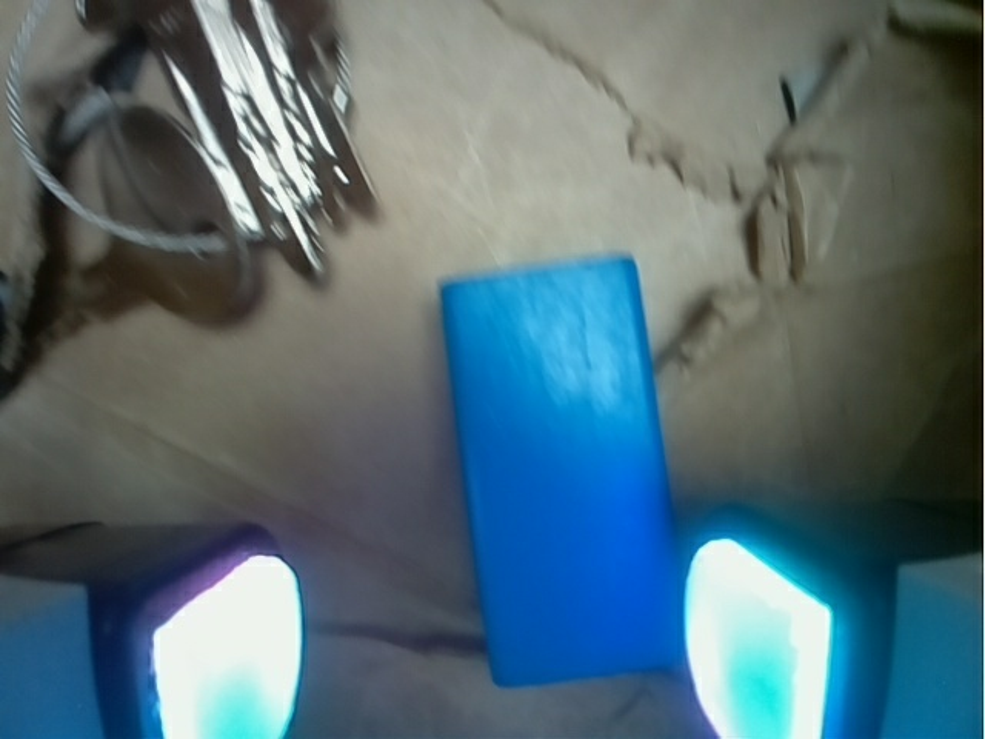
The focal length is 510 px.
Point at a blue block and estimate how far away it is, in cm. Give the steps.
Position in the image: (557, 464)
Endpoints: (536, 267), (593, 678)
Span in pixels = √((593 − 536)² + (678 − 267)²) = 415 px
Real span ≈ 6.0 cm
Depth = focal length × real span / span in pixels = 510 × 6.0 / 415 = 7.4 cm
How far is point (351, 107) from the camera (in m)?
0.08
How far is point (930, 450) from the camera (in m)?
0.09
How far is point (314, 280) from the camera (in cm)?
8.4
